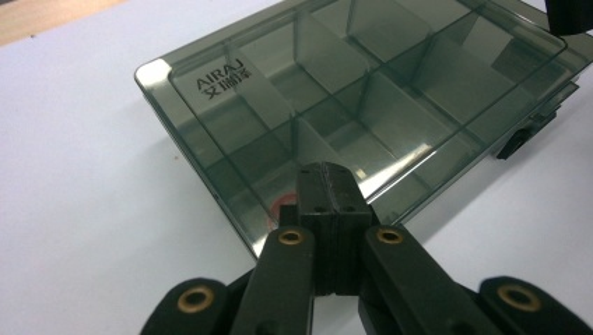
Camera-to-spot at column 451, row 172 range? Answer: 5.3 inches
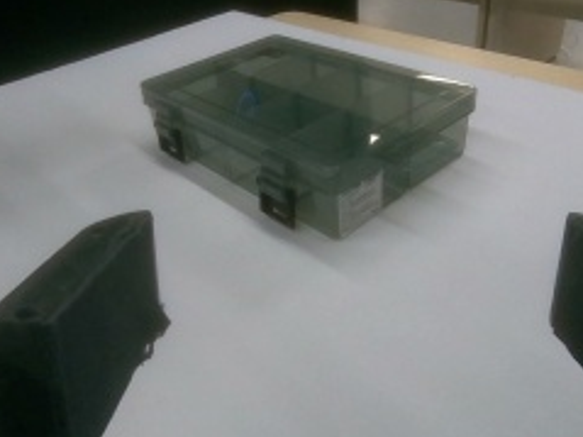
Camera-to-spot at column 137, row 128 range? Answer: 16.8 inches
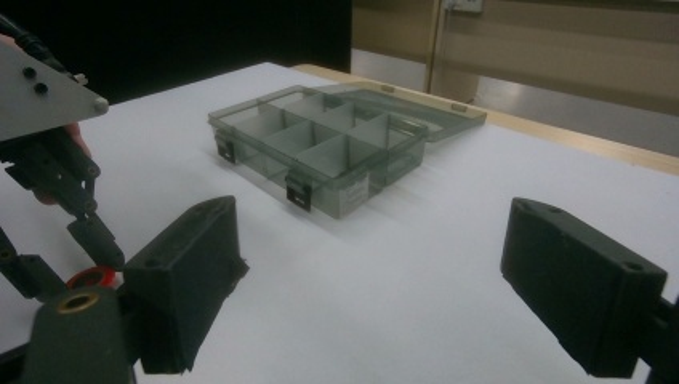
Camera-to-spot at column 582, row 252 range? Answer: 2.7 inches
